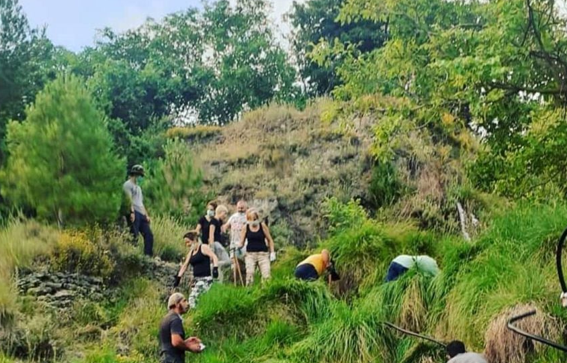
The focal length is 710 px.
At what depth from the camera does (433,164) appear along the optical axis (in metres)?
17.8

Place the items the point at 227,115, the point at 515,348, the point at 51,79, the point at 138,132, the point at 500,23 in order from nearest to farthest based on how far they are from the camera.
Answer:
the point at 515,348
the point at 500,23
the point at 51,79
the point at 138,132
the point at 227,115

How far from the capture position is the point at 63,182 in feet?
41.1

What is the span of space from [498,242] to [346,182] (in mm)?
8318

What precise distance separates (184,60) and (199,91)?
2466 mm

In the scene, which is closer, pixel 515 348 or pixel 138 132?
pixel 515 348

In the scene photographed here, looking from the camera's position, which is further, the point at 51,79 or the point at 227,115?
the point at 227,115

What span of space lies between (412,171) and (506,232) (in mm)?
8225

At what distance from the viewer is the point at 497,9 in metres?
10.3

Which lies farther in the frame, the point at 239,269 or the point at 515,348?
the point at 239,269

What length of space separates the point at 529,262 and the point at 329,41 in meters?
20.4

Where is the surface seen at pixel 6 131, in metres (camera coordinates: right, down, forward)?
(-5.47, -0.99, 14.07)

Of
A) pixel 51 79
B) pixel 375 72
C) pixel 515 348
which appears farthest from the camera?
pixel 51 79

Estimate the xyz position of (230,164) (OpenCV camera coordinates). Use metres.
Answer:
(-1.40, -0.45, 18.92)

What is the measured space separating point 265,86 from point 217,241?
16.6 m

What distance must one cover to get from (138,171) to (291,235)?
4.39 m

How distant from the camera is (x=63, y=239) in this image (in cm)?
1221

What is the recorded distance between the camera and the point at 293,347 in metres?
9.03

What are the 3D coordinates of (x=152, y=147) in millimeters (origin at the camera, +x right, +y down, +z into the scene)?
(-3760, -960, 20358)

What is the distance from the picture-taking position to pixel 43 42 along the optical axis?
1788 cm

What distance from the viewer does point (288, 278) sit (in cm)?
1133

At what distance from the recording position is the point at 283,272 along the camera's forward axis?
1289 cm

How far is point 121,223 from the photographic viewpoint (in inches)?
559
